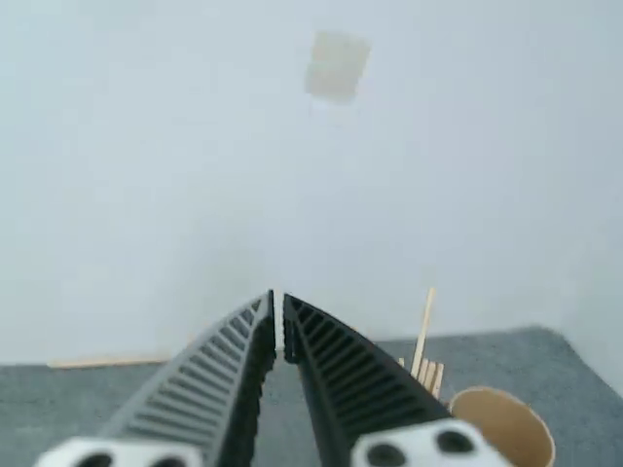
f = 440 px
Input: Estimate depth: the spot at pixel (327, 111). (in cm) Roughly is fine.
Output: about 46 cm
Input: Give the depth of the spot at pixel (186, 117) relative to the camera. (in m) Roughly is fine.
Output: about 0.42 m
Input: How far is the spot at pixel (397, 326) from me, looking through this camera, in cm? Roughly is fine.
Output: about 66 cm
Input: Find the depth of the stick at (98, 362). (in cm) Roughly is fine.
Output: about 52 cm
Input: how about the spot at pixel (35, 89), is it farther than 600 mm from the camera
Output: no
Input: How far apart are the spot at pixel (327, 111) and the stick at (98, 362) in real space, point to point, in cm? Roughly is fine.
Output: about 39 cm
